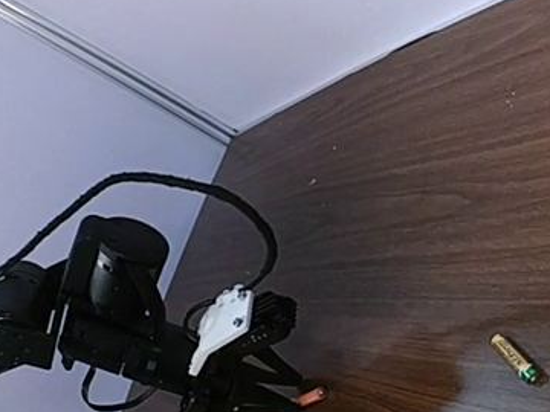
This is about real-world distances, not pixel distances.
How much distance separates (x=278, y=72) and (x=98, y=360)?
55.5 centimetres

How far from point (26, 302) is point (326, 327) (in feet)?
0.862

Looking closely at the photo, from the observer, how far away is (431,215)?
421mm

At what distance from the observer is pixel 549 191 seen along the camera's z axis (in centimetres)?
32.9

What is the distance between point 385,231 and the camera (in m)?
0.462

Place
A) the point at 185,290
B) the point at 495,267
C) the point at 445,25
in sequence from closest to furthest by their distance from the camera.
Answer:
the point at 495,267
the point at 445,25
the point at 185,290

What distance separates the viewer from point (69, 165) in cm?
88.0

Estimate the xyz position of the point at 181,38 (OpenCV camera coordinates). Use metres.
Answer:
(-0.153, -0.273, 0.808)

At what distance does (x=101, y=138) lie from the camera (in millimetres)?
921

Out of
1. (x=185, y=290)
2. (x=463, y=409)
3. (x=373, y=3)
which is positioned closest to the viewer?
(x=463, y=409)

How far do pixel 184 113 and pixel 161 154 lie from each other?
0.094 metres

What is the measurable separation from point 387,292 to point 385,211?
8.8cm

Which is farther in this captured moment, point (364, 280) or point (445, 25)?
point (445, 25)

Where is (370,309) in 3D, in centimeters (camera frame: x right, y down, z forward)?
(8.1, 8.7, 42.8)

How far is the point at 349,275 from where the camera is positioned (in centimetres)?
47.6

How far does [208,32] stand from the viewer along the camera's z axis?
0.767 meters

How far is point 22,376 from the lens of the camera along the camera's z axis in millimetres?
775

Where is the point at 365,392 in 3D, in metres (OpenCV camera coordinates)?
(0.071, 0.146, 0.383)

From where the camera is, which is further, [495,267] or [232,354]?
[232,354]

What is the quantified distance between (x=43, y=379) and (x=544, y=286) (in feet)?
2.601

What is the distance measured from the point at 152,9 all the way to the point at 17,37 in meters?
0.306

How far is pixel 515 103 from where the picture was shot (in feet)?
1.307

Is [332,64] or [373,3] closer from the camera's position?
[373,3]
